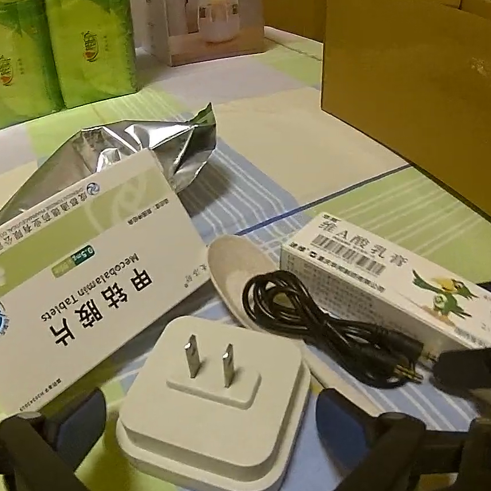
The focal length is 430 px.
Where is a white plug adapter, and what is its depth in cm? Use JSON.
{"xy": [214, 413], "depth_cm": 13.7}
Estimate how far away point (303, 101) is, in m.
0.381
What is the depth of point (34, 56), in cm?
34.4
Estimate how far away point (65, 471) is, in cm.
7.5
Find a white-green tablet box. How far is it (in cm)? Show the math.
Location: (71, 293)
Opposite edges: (29, 210), (118, 349)
Span in the image = sqrt((118 - 29)**2 + (349 - 210)**2) = 165 px
Actual span ~ 6.9 cm
Distance = focal length * actual span / span in the image = 430 * 6.9 / 165 = 18.0 cm
